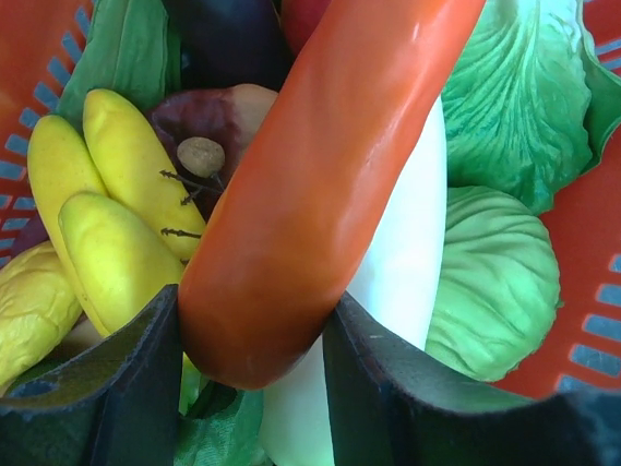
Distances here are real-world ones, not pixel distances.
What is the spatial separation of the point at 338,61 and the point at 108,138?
6.11 inches

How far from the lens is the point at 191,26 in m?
0.225

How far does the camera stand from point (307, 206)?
0.106 meters

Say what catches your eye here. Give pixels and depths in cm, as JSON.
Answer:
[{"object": "orange carrot", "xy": [358, 145], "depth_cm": 10.5}]

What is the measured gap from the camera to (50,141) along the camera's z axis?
0.216 metres

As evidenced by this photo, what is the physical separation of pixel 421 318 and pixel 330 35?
113 mm

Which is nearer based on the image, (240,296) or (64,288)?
(240,296)

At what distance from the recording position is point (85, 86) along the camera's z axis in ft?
0.818

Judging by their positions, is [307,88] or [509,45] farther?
[509,45]

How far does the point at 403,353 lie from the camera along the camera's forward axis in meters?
0.092

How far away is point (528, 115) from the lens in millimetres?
242

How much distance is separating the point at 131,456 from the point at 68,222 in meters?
0.158

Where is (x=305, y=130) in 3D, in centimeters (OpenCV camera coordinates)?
(-0.1, -2.3, 10.5)

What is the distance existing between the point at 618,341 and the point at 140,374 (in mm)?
213

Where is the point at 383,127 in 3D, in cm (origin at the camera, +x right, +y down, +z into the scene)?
(1.6, -2.3, 10.6)

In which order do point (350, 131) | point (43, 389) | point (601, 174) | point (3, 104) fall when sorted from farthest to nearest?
point (601, 174) → point (3, 104) → point (350, 131) → point (43, 389)

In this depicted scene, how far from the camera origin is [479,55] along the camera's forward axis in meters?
0.231

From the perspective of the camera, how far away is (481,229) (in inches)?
8.57
